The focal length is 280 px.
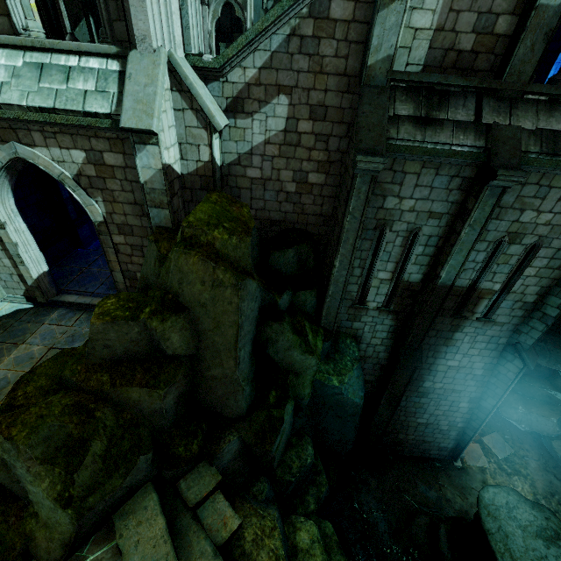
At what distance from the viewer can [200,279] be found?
19.6 feet

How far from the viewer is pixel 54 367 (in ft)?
20.5

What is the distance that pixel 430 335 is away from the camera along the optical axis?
10.4 meters

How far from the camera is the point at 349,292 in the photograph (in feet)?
31.1

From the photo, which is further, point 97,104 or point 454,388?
point 454,388

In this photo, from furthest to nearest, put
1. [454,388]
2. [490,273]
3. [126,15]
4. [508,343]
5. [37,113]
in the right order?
[454,388] > [508,343] > [490,273] > [37,113] > [126,15]

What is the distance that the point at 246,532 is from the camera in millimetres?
6129

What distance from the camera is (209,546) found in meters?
5.44

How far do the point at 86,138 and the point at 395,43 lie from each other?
748 cm

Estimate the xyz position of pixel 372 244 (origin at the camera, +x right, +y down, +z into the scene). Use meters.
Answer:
(2.73, -1.06, 8.38)

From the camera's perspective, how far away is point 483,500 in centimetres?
851

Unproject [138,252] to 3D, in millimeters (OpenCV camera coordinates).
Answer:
(-4416, -856, 8695)

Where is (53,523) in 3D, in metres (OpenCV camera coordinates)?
(-3.88, 4.17, 4.81)

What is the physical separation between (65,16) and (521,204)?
11.8 meters

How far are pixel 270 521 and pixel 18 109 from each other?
35.9ft

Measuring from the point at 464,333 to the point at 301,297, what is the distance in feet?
21.0

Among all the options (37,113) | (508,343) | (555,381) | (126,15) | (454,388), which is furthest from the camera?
(555,381)

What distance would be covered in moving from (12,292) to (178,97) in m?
9.25

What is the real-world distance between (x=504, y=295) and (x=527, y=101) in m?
5.55

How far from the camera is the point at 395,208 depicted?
7.69 m

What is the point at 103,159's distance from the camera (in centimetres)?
710

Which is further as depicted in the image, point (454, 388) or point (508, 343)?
point (454, 388)
